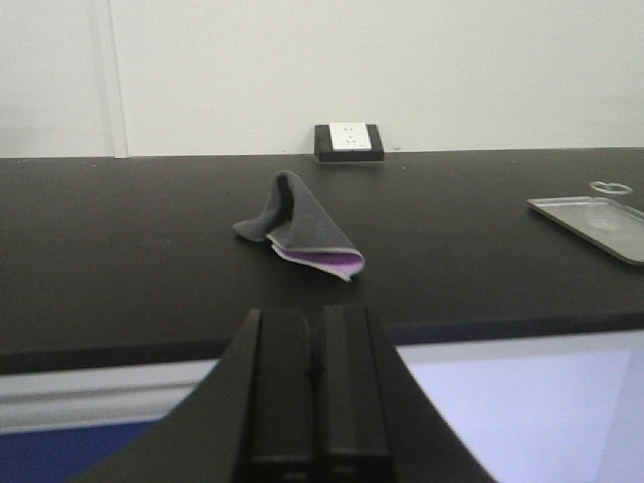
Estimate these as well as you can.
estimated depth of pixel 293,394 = 8.9cm
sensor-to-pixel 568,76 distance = 119.1cm
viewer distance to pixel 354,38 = 109.9cm
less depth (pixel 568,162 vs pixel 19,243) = pixel 19,243
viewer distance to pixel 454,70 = 115.0cm
